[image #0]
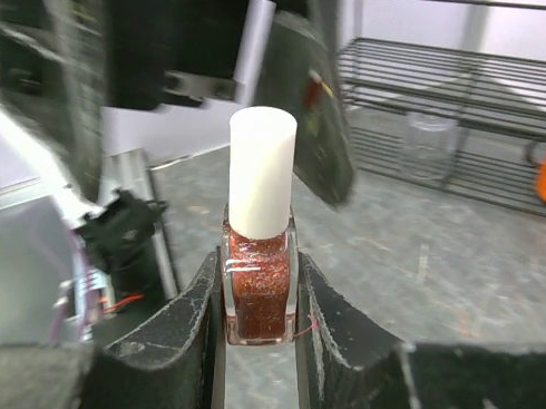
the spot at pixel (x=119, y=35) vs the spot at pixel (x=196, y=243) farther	The spot at pixel (x=196, y=243)
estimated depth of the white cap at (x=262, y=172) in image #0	10.1 cm
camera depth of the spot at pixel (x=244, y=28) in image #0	18.3 cm
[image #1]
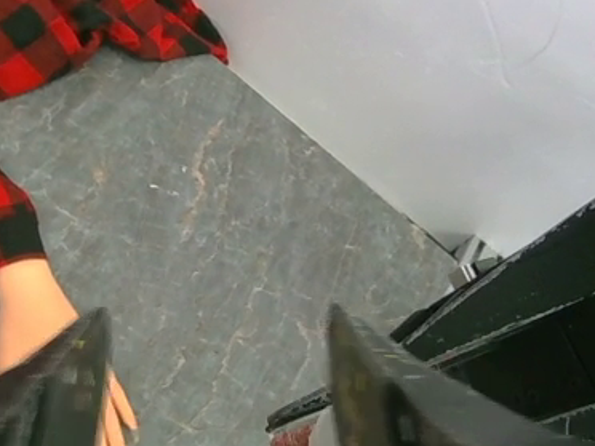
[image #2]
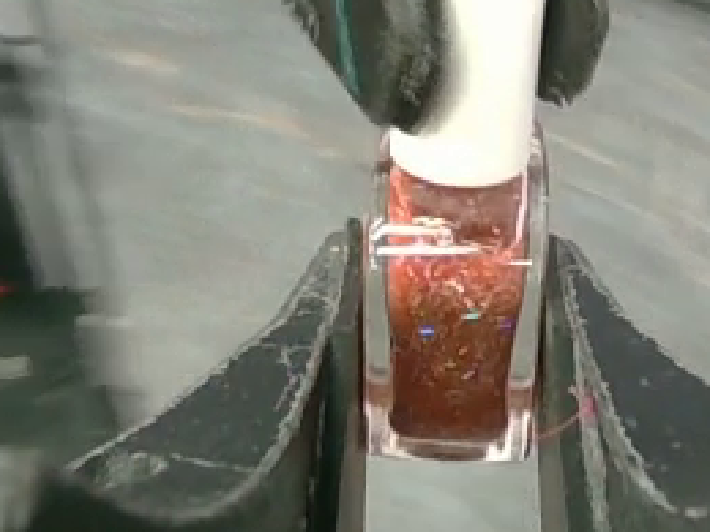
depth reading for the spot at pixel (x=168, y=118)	64.8 cm
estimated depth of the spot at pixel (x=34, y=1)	71.3 cm
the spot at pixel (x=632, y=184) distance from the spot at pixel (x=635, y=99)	6.3 cm
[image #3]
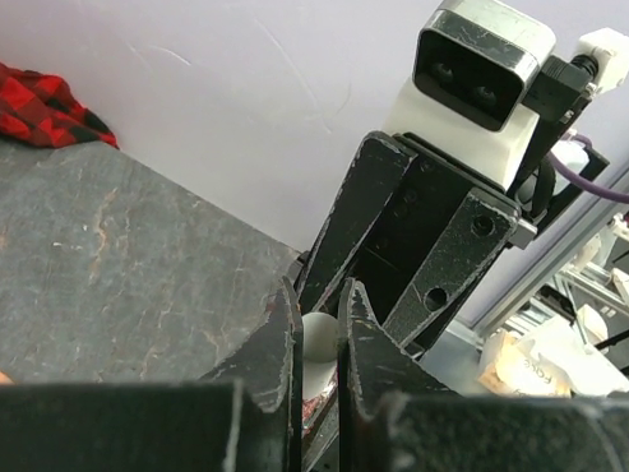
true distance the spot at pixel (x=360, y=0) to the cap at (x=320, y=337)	62.1 cm
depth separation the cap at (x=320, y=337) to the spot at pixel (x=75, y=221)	49.8 cm
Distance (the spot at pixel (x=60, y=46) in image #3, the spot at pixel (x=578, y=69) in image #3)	82.2 cm
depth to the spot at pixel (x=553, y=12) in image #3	61.3 cm
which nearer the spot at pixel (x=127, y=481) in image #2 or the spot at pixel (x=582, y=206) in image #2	The spot at pixel (x=127, y=481) in image #2
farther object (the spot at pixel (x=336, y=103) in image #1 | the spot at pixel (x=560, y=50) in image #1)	The spot at pixel (x=336, y=103) in image #1
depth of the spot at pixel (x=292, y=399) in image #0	46.6 cm
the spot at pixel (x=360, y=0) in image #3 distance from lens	65.7 cm
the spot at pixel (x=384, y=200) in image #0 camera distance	66.6 cm
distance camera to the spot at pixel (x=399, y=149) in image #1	82.7 cm
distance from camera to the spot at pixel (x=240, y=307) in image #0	11.3 cm
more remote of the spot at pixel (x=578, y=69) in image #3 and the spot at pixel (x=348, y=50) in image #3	The spot at pixel (x=348, y=50) in image #3
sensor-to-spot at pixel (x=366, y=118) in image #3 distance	73.7 cm
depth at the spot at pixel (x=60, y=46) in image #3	78.4 cm
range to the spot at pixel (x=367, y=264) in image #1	72.8 cm
